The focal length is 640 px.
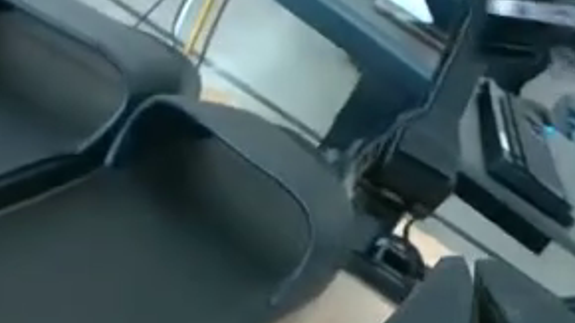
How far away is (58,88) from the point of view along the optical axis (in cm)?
32.9

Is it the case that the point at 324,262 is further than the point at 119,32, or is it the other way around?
the point at 119,32

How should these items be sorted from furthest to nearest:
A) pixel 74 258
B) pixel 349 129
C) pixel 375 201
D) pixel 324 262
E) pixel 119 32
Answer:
pixel 349 129 > pixel 375 201 > pixel 119 32 > pixel 324 262 > pixel 74 258

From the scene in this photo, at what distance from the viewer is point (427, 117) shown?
0.589 metres

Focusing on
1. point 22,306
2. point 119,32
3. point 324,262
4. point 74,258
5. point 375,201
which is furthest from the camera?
point 375,201

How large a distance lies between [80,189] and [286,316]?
11.6 cm

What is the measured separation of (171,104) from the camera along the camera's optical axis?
302 mm

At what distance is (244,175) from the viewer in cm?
35.7

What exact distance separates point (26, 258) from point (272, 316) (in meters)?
0.101

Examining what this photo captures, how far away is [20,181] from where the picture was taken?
10.83 inches

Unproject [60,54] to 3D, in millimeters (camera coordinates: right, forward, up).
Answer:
(-107, 338, 52)

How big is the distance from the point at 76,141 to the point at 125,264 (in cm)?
7.1

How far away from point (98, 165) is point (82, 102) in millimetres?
34

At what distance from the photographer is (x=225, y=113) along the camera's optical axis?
312 millimetres

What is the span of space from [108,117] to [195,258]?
0.081m

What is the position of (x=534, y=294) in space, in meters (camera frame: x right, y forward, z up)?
(0.034, 0.083, -0.018)

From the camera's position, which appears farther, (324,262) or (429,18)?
(429,18)

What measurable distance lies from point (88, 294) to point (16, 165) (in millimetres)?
69

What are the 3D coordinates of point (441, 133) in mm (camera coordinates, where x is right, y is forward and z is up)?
(143, 583, 26)

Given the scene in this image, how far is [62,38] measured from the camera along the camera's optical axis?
1.108 ft

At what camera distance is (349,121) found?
1020 mm

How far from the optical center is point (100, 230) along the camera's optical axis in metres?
0.277

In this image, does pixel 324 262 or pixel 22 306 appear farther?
pixel 324 262
